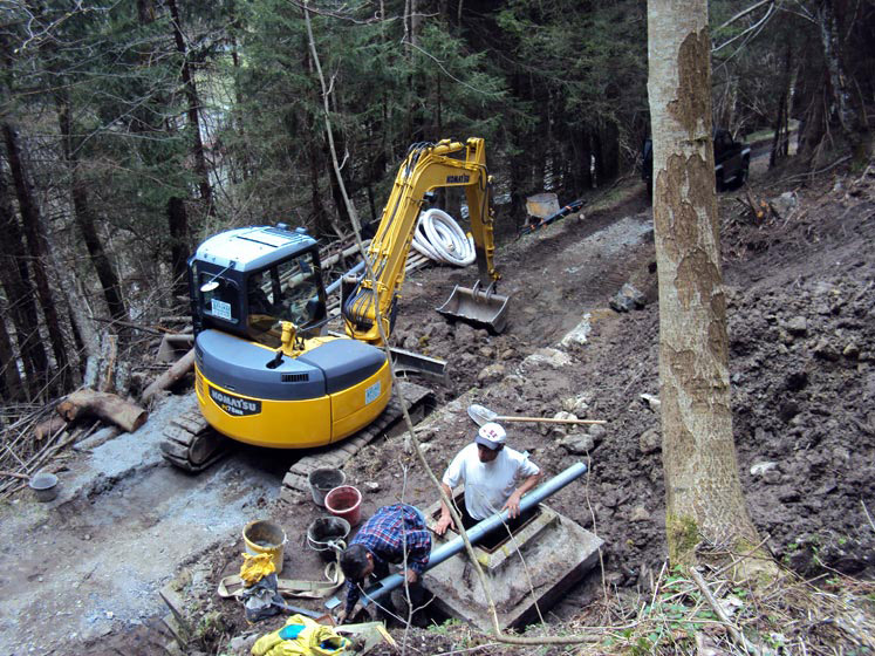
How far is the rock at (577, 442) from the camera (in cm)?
664.1
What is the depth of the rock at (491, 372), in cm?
916.0
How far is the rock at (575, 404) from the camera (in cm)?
747.3
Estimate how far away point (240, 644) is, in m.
4.578
